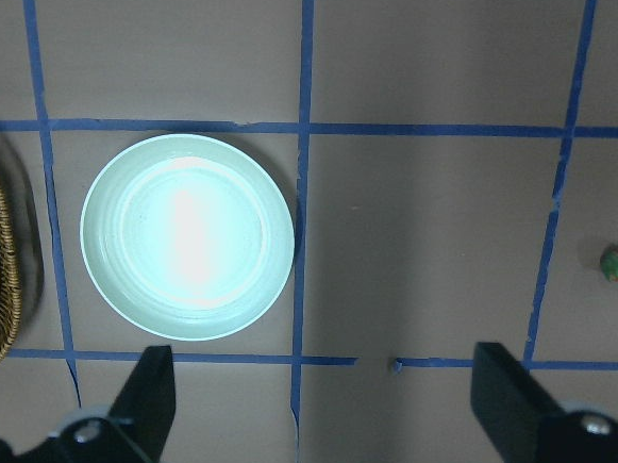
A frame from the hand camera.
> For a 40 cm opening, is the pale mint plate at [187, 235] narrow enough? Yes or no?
Yes.
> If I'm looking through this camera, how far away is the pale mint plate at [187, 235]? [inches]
18.7
